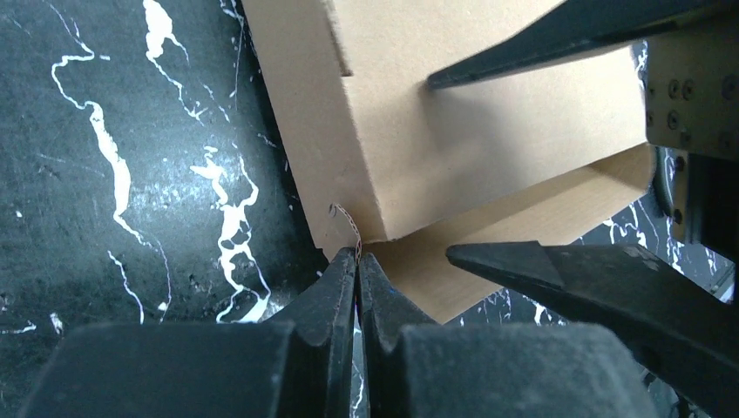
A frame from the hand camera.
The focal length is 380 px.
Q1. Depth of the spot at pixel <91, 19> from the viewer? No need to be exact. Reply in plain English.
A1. 16 cm from the camera.

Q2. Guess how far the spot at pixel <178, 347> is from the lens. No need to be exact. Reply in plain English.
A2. That's 3 cm.

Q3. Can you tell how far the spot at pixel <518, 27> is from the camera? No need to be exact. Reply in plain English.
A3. Estimated at 19 cm.

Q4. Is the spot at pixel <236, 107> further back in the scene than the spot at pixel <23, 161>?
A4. yep

